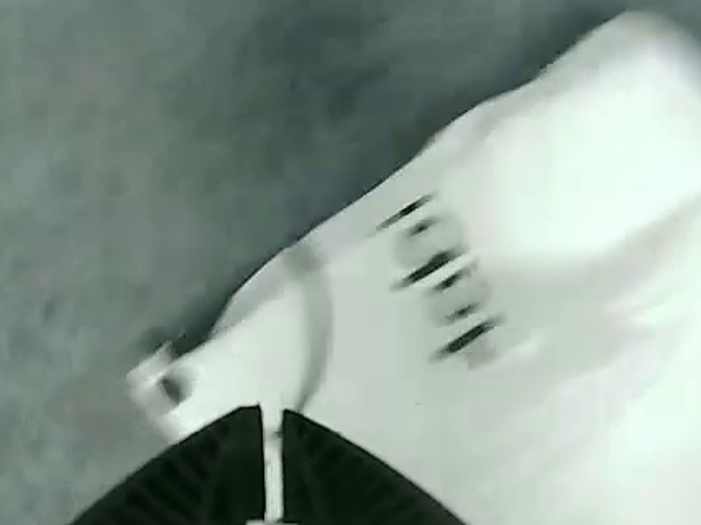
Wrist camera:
(1) From the viewpoint of this shot, is the point at x=307, y=27 under 10 centimeters away?
Solution: no
(2) Tell me the distance from the viewpoint to the point at x=307, y=391. [cm] Just the number.
Solution: 21.3
(3) Please report the distance between the lens and the point at x=476, y=109. [cm] Just the number.
Solution: 21.4
